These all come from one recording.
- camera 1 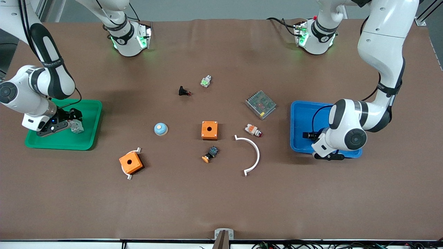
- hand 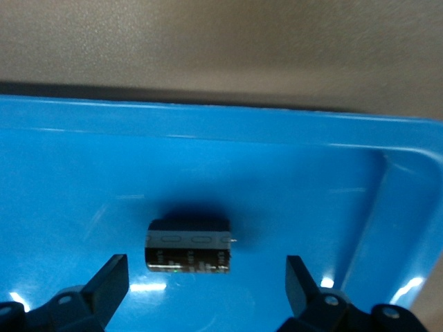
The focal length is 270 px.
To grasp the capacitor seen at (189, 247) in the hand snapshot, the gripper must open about 31 millimeters.
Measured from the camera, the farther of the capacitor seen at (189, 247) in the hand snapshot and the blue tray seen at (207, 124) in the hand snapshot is the capacitor.
